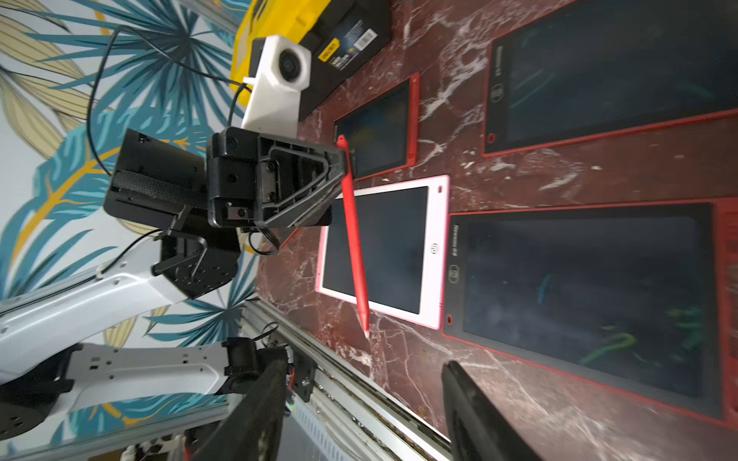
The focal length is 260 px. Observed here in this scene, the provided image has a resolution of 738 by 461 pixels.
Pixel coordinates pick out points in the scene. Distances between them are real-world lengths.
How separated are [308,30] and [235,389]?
22.94 inches

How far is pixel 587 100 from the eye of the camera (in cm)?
24.9

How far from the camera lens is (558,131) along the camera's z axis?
0.861 feet

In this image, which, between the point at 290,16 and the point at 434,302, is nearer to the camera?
the point at 434,302

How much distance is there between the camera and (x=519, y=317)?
0.871 feet

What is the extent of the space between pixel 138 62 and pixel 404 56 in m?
0.628

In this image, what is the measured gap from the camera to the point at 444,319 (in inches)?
12.70

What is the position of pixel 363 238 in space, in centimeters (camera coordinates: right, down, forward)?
(0.1, 1.9, 45.0)

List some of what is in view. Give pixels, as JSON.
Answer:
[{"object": "stylus", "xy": [353, 236]}]

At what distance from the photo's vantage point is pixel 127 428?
0.624 meters

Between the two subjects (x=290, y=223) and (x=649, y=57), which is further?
(x=649, y=57)

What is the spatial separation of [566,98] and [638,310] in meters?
0.192

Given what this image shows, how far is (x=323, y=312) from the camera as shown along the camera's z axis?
0.509m

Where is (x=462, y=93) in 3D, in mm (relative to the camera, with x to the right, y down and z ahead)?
(136, -169, 353)

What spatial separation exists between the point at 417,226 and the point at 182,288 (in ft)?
0.964

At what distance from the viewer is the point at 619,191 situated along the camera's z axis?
22.7cm

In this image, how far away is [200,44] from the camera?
27.28 inches

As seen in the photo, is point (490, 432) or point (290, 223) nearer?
point (490, 432)
